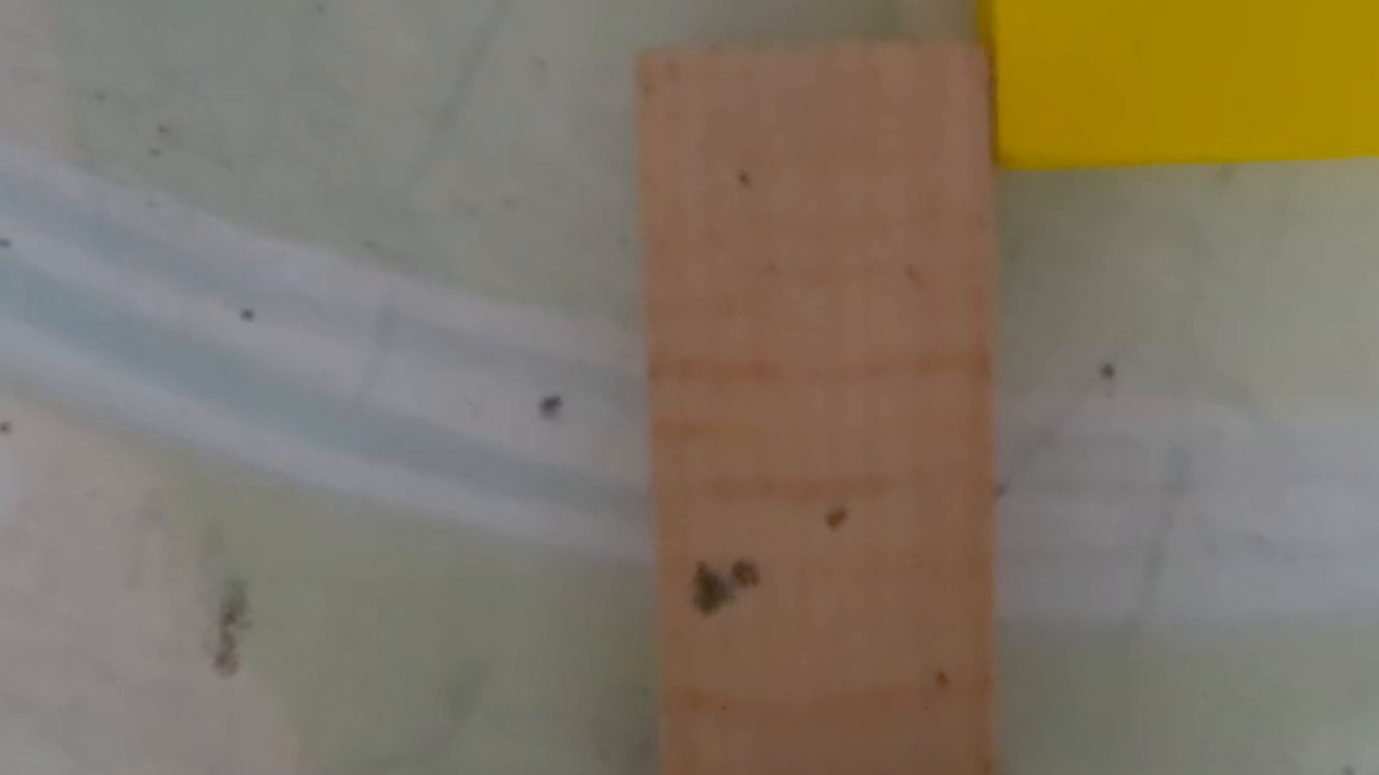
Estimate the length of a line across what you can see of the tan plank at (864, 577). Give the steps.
True size ~ 2.4 cm
Endpoints: (658, 583), (990, 574)
Apparent size = sqrt((990 - 658)**2 + (583 - 574)**2) = 332 px
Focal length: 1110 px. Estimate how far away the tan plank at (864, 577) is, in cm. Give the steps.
Distance = focal length * true size / apparent size = 1110 * 2.4 / 332 = 8.0 cm
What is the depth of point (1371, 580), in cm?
9.4
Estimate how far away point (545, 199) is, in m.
0.092
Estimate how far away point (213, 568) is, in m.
0.096
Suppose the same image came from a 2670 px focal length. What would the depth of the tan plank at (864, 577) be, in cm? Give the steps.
Distance = focal length * true size / apparent size = 2670 * 2.4 / 332 = 19.3 cm
